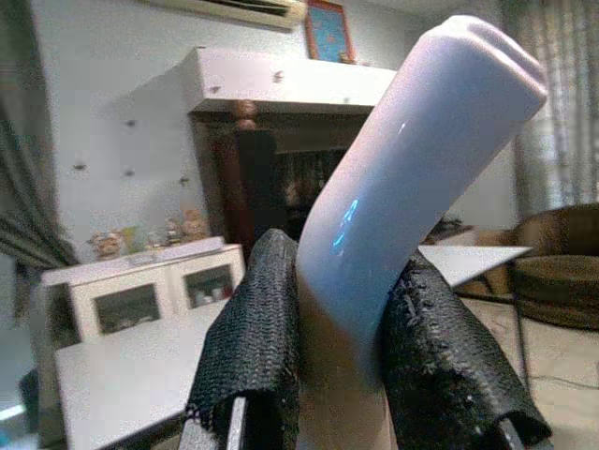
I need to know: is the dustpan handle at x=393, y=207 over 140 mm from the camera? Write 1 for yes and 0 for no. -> 0
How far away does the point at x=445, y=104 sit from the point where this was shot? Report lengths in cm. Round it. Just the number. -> 6
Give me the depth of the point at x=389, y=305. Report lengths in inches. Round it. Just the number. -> 3
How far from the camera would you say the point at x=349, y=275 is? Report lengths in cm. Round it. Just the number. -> 7
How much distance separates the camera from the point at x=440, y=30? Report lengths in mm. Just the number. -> 66
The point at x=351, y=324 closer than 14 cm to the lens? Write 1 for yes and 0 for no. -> 1
